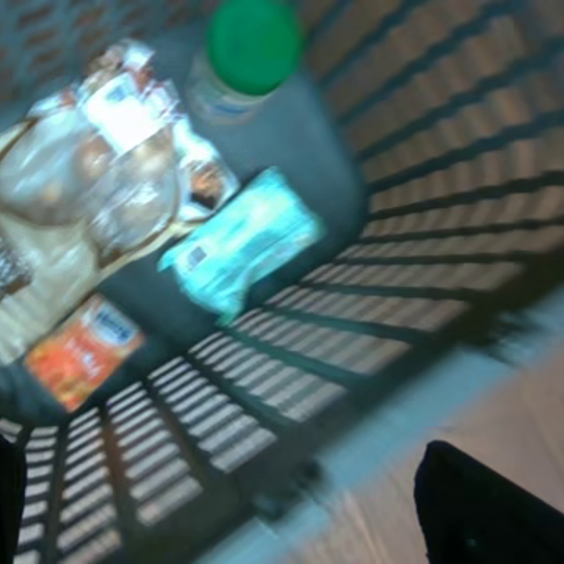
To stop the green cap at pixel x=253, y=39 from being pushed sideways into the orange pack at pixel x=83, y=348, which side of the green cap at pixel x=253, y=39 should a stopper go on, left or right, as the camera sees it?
left
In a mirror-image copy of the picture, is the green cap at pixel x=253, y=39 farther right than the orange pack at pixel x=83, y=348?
no
